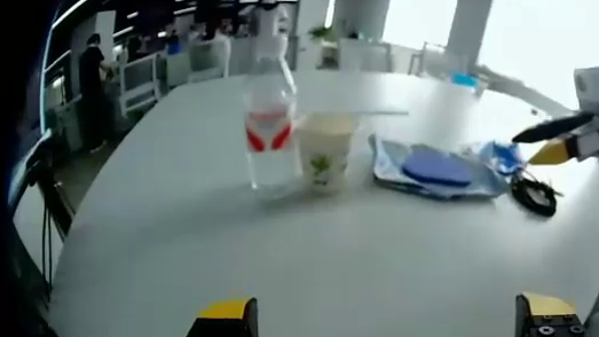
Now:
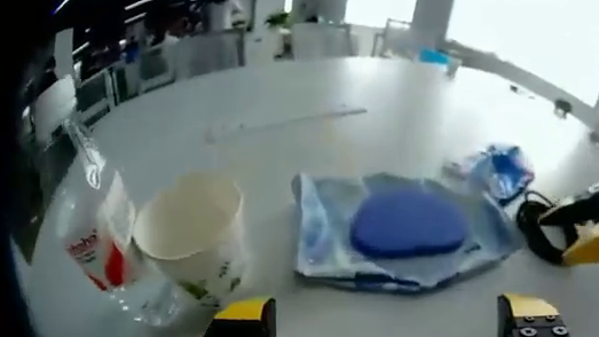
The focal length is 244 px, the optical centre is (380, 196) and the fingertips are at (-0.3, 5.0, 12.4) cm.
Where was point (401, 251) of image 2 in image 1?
[432, 179]
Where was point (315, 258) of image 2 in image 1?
[384, 172]
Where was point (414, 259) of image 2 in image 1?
[439, 184]
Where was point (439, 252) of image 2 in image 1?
[455, 184]
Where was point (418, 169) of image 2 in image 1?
[444, 148]
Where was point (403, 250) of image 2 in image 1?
[433, 178]
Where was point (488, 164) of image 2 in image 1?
[491, 149]
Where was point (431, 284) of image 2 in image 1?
[448, 196]
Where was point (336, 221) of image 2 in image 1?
[393, 161]
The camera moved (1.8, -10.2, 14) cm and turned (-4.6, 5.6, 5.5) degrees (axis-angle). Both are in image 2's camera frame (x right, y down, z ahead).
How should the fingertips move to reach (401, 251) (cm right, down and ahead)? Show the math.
Match in image 1: (432, 179)
Lens distortion: small
Corrected for the turn = (432, 179) rotated by (4.6, -5.6, -5.5) degrees = (405, 156)
Shift in y = 156 - 251 = -95 px
Pixels from centre = 156 - 196 = -40 px
Depth = (focal length × move down - pixels from centre × move ahead) / shift = (244 × (-10.2) - (-40) × 14) / (-95) = (-2488.8 - (-560)) / (-95) = -1928.8 / (-95) = 20.3 cm
Right of the camera = (x - centre x) × depth / focal length = (401 - 380) × 20.3 / 244 = 1.7 cm
Down from the camera = (y - centre y) × depth / focal length = (251 - 196) × 20.3 / 244 = 4.6 cm
Offset = (right, down, depth) - fingertips = (1.7, 4.6, 20.3) - (-0.3, 5.0, 12.4) = (2.0, -0.4, 7.9) cm
Would closing now pinch that exact spot? no
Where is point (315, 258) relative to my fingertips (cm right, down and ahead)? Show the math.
Match in image 1: (384, 172)
Lens distortion: small
Corrected for the turn = (384, 172) rotated by (4.6, -5.6, -5.5) degrees = (357, 153)
Shift in y = 153 - 258 = -105 px
Pixels from centre = 153 - 196 = -43 px
Depth = (focal length × move down - pixels from centre × move ahead) / shift = (244 × (-10.2) - (-43) × 14) / (-105) = (-2488.8 - (-602)) / (-105) = -1886.8 / (-105) = 18.0 cm
Right of the camera ≈ -5.0 cm
Down from the camera ≈ 4.8 cm
Offset = (right, down, depth) - fingertips = (-5.0, 4.8, 18.0) - (-0.3, 5.0, 12.4) = (-4.7, -0.2, 5.6) cm
Would closing now pinch that exact spot? no
